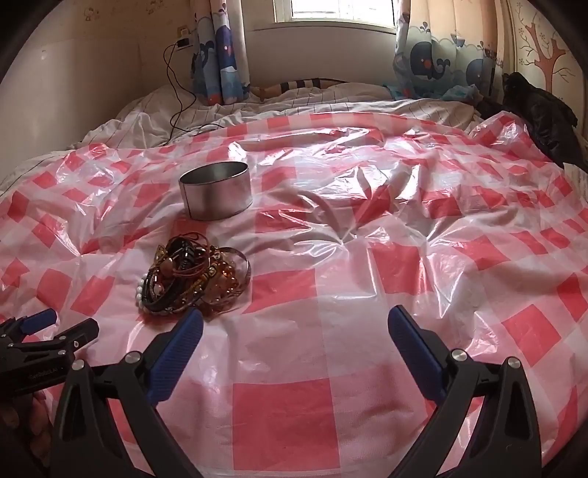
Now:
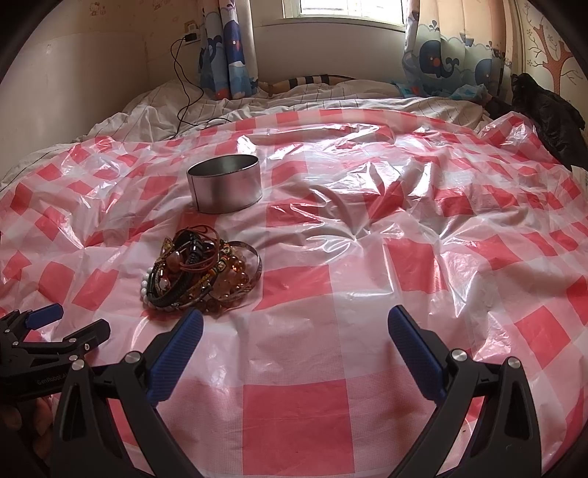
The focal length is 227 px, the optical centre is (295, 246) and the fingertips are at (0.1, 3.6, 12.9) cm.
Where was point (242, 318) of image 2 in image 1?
[232, 321]
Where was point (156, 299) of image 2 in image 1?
[151, 303]
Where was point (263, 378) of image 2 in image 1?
[252, 377]
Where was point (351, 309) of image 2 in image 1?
[335, 311]
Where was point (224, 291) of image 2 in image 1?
[215, 296]
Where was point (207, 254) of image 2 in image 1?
[199, 260]
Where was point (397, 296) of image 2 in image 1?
[380, 298]
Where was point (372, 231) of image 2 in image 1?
[358, 235]
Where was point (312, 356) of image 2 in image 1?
[298, 356]
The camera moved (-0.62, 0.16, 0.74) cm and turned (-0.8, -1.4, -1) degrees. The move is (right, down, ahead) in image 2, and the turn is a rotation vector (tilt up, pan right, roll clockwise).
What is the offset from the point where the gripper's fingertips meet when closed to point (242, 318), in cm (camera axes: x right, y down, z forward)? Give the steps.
Same point in image 1: (232, 321)
Lens distortion: small
With the camera's turn undone = (232, 321) rotated by (0.8, 1.4, 1) degrees = (237, 316)
Disparity in x = 237 - 242 = -5 px, too small to triangulate
Depth by eye: about 14.9 cm
Right of the camera: about -3.6 cm
Down from the camera: about 5.0 cm
Offset = (right, down, depth) - fingertips = (-3.6, 5.0, 14.9) - (0.1, 3.6, 12.9) = (-3.7, 1.4, 2.0) cm
Is that point where the fingertips would close? no
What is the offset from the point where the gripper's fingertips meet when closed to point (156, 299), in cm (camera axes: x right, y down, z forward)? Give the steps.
Same point in image 1: (151, 303)
Lens distortion: too large to triangulate
Depth by eye: about 16.6 cm
Right of the camera: about -12.0 cm
Down from the camera: about 4.5 cm
Offset = (right, down, depth) - fingertips = (-12.0, 4.5, 16.6) - (0.1, 3.6, 12.9) = (-12.1, 0.9, 3.7) cm
Is that point where the fingertips would close? no
